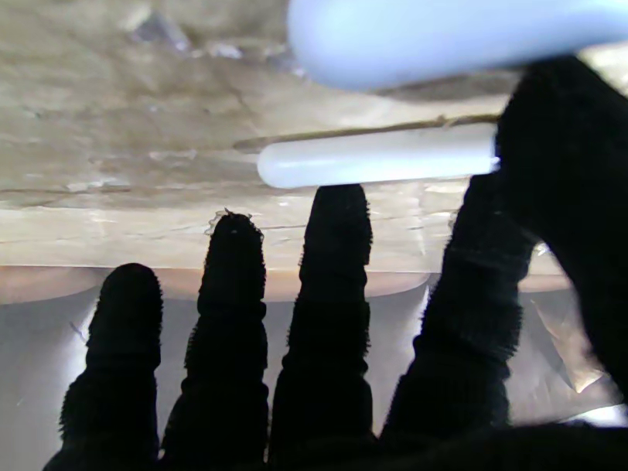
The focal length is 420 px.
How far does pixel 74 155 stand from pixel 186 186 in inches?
1.51

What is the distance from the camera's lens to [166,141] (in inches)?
3.88

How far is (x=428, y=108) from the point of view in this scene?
88mm

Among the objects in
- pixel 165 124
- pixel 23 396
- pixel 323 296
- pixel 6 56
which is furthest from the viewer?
pixel 23 396

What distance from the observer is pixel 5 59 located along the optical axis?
6.2 centimetres

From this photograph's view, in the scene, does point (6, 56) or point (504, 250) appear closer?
point (6, 56)

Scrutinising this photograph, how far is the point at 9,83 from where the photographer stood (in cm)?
6.9

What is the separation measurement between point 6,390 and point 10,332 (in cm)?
4.6

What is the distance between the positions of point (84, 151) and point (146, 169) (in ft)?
0.062

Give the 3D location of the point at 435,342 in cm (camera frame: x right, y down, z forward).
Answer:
(3.2, 2.8, 11.5)

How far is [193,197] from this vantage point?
0.494ft

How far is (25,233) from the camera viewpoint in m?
0.206

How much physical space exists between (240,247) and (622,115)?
0.090 m

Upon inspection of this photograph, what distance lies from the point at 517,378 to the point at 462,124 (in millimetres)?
645

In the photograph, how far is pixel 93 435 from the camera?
0.094m

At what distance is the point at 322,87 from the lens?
0.078 meters

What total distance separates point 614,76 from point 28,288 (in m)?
0.414

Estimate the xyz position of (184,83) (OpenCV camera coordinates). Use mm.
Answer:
(-23, -27, 73)

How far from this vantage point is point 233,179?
0.131 metres

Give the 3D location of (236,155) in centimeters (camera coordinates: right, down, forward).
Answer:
(-2.1, -2.1, 11.1)

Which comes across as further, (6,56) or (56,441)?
(56,441)

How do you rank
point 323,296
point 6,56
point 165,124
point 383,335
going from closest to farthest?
point 6,56 < point 165,124 < point 323,296 < point 383,335

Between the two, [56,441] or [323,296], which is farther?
[56,441]
